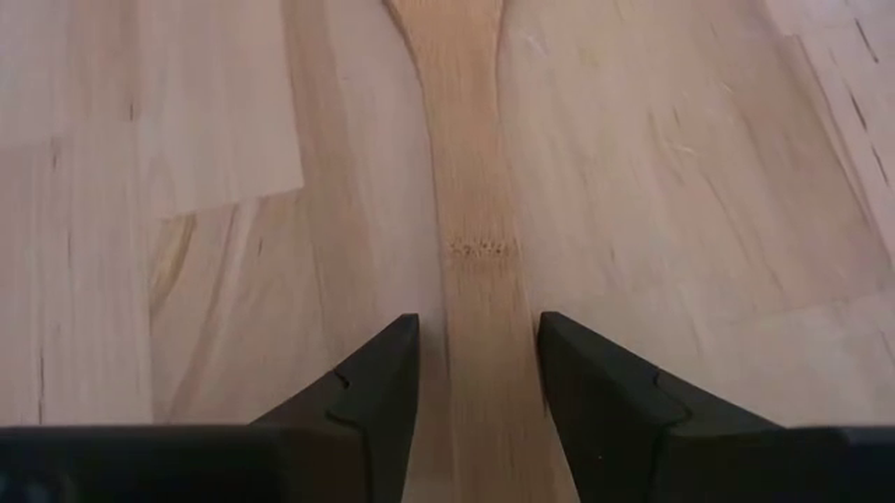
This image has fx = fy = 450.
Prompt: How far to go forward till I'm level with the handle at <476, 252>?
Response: Approximately 0.008 m.

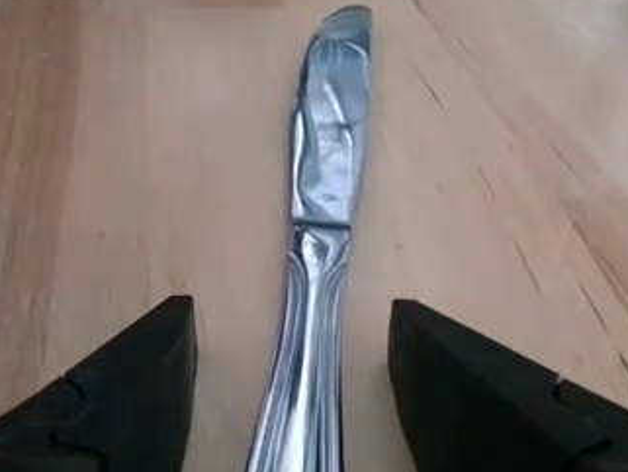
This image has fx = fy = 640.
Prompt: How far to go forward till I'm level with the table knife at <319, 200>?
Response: Approximately 0.028 m.

